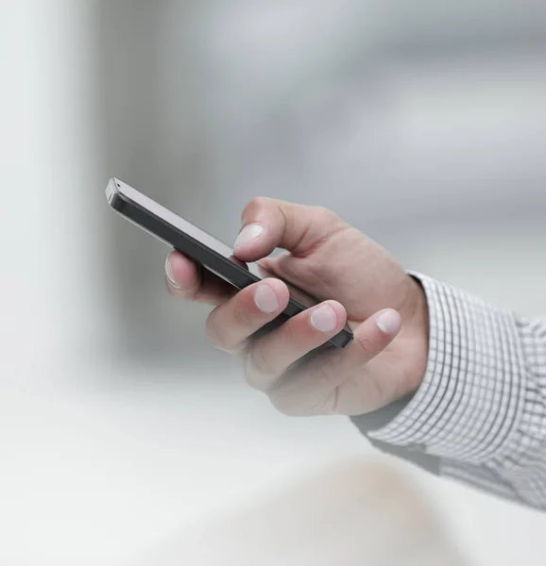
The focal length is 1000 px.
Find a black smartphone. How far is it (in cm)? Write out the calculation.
Position in the image: (204, 250)
Edges: (108, 188), (351, 341)
Span in pixels = sqrt((351 - 108)^2 + (341 - 188)^2) = 287 px
Physical span: about 11.0 cm
Depth = focal length * physical span / span in pixels = 1000 * 11.0 / 287 = 38.3 cm
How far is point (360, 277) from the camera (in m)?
0.504
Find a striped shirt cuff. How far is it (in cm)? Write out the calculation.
Position in the image: (463, 382)
Edges: (453, 457), (476, 297)
Span in pixels = sqrt((476 - 453)^2 + (457 - 297)^2) = 162 px
Physical span: about 8.1 cm
Depth = focal length * physical span / span in pixels = 1000 * 8.1 / 162 = 50.0 cm
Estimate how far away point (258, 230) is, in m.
0.438
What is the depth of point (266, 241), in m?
0.438
